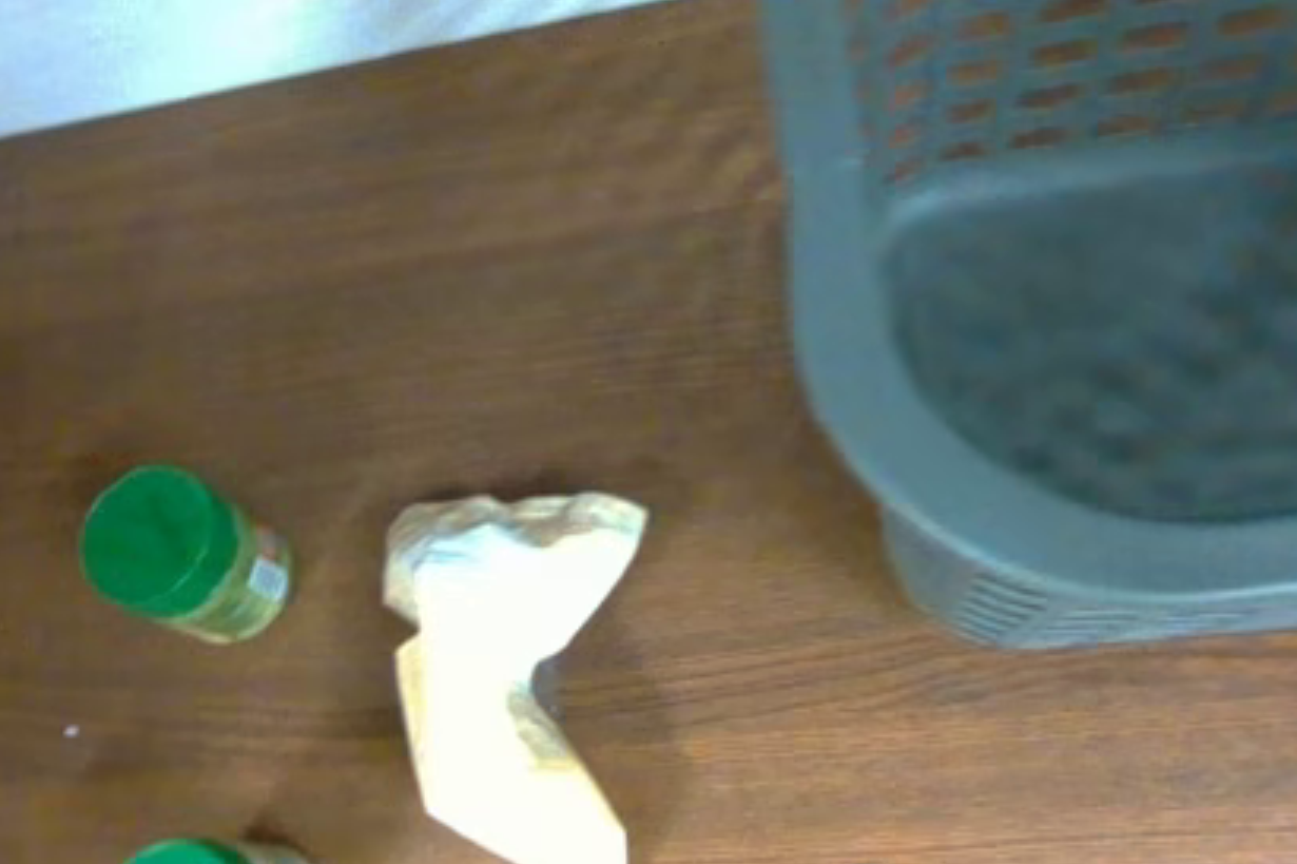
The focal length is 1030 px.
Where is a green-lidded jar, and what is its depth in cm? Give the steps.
Position in the image: (188, 564)
Edge pixels: (91, 507), (284, 604)
Apparent span = √((284 − 91)² + (604 − 507)²) = 216 px
Physical span ≈ 9.8 cm
Depth = focal length × physical span ÷ apparent span = 1030 × 9.8 ÷ 216 = 46.7 cm
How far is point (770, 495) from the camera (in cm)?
49.7
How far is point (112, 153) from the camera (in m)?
0.645
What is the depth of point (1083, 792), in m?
0.433
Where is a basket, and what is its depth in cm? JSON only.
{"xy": [1200, 229], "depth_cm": 46.9}
